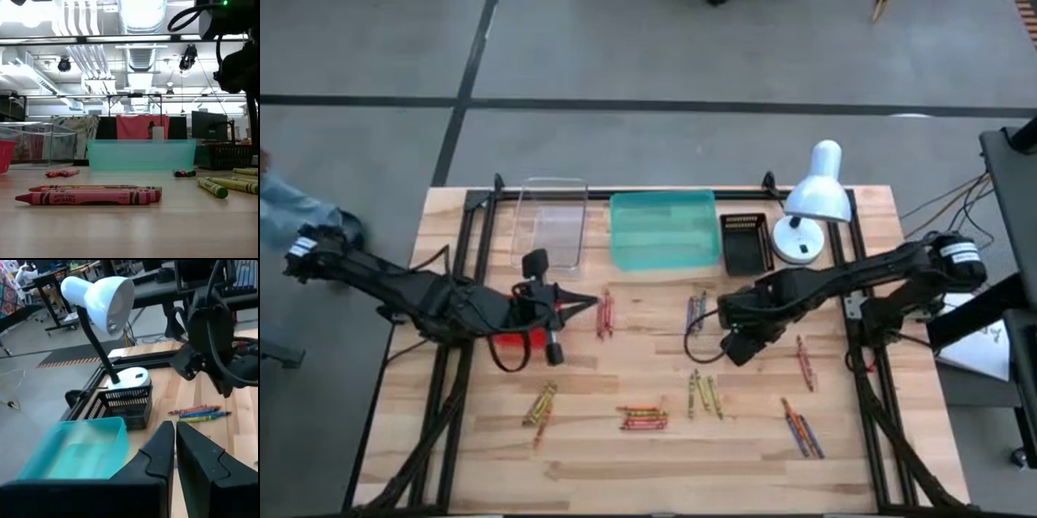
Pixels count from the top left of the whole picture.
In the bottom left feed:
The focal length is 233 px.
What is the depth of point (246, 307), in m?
0.870
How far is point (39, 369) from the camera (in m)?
3.249
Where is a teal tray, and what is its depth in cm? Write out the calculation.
Pixel: (77, 447)
Edge pixels: (35, 448), (127, 448)
Size in the image = 127 - 35 = 92 px
Actual size: about 19.8 cm
Depth = focal length * actual size / size in the image = 233 * 19.8 / 92 = 50.1 cm
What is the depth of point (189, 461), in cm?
7.9
